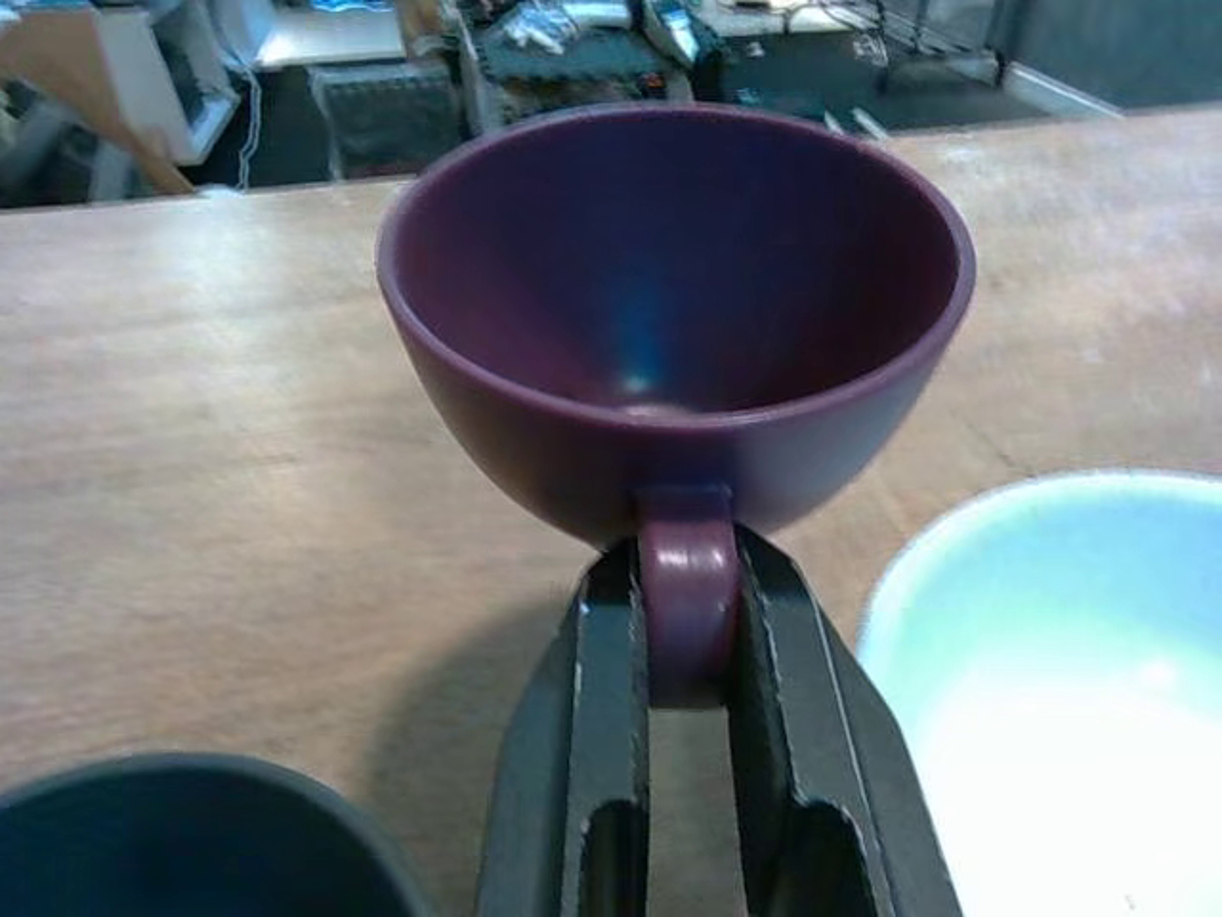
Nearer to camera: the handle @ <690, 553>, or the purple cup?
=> The handle
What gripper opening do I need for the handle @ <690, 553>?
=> 11 mm
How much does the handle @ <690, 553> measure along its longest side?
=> 26 mm
